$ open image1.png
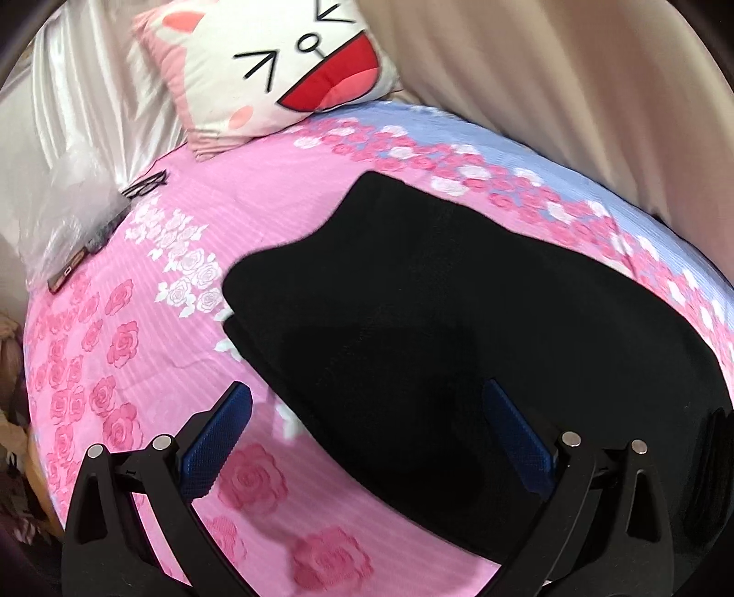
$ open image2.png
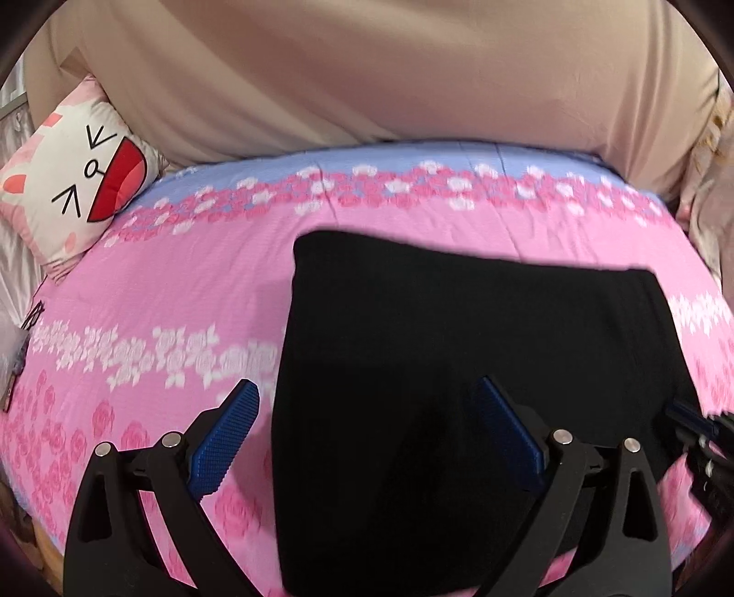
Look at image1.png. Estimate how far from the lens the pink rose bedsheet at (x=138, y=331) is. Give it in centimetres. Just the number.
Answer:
15.4
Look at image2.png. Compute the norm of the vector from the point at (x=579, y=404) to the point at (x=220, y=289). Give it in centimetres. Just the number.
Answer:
30.5
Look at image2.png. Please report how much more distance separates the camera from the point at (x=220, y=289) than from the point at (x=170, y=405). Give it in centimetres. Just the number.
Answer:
7.9
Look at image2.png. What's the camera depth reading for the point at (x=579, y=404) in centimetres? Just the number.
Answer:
12.7
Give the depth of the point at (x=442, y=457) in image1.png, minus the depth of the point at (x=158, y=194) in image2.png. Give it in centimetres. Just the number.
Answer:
-33.0
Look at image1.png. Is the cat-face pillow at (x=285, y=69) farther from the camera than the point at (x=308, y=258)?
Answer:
Yes.
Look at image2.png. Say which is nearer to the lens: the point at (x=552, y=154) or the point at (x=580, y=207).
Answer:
point at (x=580, y=207)
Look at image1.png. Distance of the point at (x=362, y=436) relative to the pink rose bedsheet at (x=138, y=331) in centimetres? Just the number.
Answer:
17.3
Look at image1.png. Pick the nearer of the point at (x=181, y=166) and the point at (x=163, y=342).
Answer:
point at (x=163, y=342)
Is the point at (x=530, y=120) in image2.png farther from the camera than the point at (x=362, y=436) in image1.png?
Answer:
Yes.
